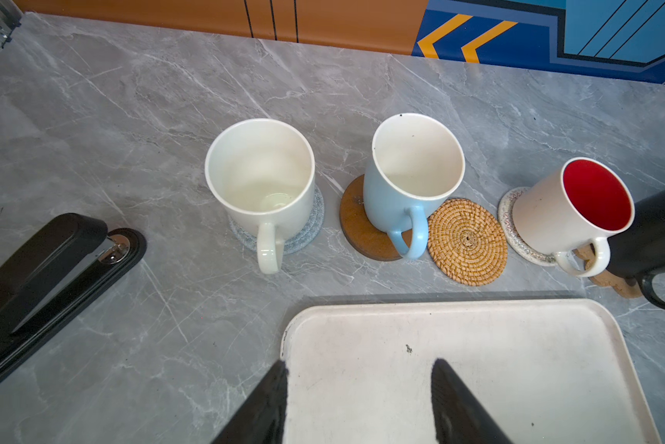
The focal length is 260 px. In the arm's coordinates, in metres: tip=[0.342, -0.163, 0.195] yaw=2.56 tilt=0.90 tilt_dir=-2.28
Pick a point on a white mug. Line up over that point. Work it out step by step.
White mug: at (260, 180)
Going straight down, the gripper lands at: (327, 363)
Gap right in the picture ≈ -0.079 m
Gap up in the picture ≈ 0.161 m
Picture right, in the arm's axes = (cos(yaw), sin(yaw)) = (cos(2.56), sin(2.56)) = (-0.836, 0.549)
Picture up, in the arm's axes = (-sin(yaw), cos(yaw)) = (-0.549, -0.836)
Move = gap right × picture right + gap up × picture up = -0.079 × (-0.836, 0.549) + 0.161 × (-0.549, -0.836) = (-0.022, -0.178) m
New position = tip + move = (0.342, -0.163) + (-0.022, -0.178) = (0.320, -0.341) m
Length of the move = √((-0.022)² + (-0.178)²) = 0.179 m
Already lined up (within 0.02 m)? 0.179 ≥ 0.02, so no
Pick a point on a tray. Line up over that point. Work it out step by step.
Tray: at (521, 361)
Going straight down, the gripper lands at: (327, 363)
Gap right in the picture ≈ 0.209 m
Gap up in the picture ≈ 0.000 m
Picture right, in the arm's axes = (cos(yaw), sin(yaw)) = (cos(2.56), sin(2.56)) = (-0.836, 0.549)
Picture up, in the arm's axes = (-sin(yaw), cos(yaw)) = (-0.549, -0.836)
Move = gap right × picture right + gap up × picture up = 0.209 × (-0.836, 0.549) + 0.000 × (-0.549, -0.836) = (-0.175, 0.115) m
New position = tip + move = (0.342, -0.163) + (-0.175, 0.115) = (0.167, -0.048) m
Length of the move = √((-0.175)² + 0.115²) = 0.209 m
Already lined up (within 0.02 m)? 0.209 ≥ 0.02, so no
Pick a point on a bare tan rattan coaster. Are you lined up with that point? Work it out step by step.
Bare tan rattan coaster: at (467, 240)
Going straight down, the gripper lands at: (327, 363)
Gap right in the picture ≈ 0.167 m
Gap up in the picture ≈ 0.128 m
Picture right, in the arm's axes = (cos(yaw), sin(yaw)) = (cos(2.56), sin(2.56)) = (-0.836, 0.549)
Picture up, in the arm's axes = (-sin(yaw), cos(yaw)) = (-0.549, -0.836)
Move = gap right × picture right + gap up × picture up = 0.167 × (-0.836, 0.549) + 0.128 × (-0.549, -0.836) = (-0.210, -0.015) m
New position = tip + move = (0.342, -0.163) + (-0.210, -0.015) = (0.132, -0.178) m
Length of the move = √((-0.210)² + (-0.015)²) = 0.211 m
Lined up (within 0.02 m)? 0.211 ≥ 0.02, so no
